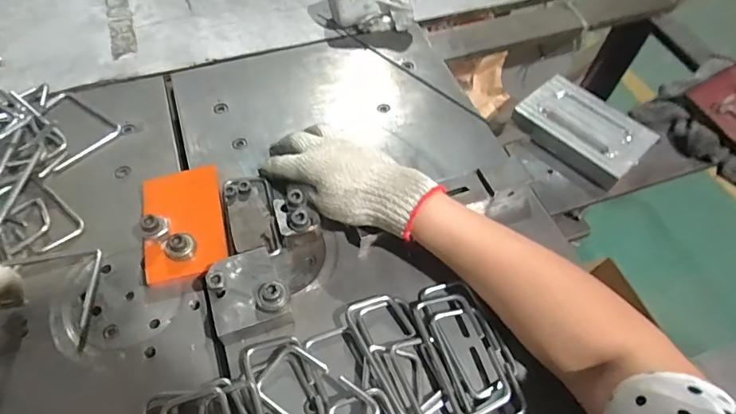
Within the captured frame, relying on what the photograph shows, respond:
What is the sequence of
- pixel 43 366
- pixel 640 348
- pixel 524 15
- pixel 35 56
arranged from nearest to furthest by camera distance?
pixel 640 348
pixel 43 366
pixel 35 56
pixel 524 15

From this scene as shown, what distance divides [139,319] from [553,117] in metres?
0.500

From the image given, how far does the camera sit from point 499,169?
1.628ft

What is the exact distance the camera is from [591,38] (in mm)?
927

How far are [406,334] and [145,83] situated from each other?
45.7cm

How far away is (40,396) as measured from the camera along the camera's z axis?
14.63 inches

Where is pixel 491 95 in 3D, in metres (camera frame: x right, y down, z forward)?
(0.395, -0.359, 1.453)

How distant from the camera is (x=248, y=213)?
0.451 metres

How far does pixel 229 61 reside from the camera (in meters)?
0.612

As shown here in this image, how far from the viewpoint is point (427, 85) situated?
59.7 centimetres

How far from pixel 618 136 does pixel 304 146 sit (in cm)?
36.6

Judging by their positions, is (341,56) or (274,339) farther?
(341,56)

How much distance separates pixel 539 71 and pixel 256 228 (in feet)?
2.161

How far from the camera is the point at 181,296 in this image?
0.426 m

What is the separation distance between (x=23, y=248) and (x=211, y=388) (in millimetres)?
242

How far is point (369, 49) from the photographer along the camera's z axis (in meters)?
0.634

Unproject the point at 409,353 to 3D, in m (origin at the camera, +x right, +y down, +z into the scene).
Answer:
(0.036, 0.131, 0.402)

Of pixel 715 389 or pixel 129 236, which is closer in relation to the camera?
pixel 715 389

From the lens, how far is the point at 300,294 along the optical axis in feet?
1.423

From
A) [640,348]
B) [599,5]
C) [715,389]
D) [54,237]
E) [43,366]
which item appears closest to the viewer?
[715,389]

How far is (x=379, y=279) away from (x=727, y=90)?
0.615 metres

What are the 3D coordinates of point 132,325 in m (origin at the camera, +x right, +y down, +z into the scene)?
(-0.213, 0.107, 0.410)

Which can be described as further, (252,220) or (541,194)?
(541,194)
